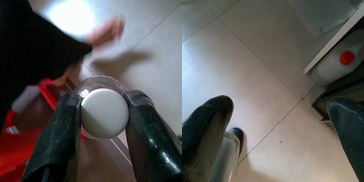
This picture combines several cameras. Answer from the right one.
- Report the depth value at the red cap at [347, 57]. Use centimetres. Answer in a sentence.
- Measured from the camera, the red cap at [347, 57] is 51.2 centimetres away.
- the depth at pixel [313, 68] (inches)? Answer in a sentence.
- Measured from the camera, pixel [313, 68] is 27.0 inches away.
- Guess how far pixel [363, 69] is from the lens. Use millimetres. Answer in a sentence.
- The range from the camera to pixel [363, 69] is 504 millimetres.
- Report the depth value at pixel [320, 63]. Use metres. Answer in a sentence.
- Pixel [320, 63] has a depth from the camera of 0.621 metres.
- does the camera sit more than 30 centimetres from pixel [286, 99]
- yes
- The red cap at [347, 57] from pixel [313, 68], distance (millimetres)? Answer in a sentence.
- From the red cap at [347, 57] to pixel [313, 68] it is 186 millimetres.
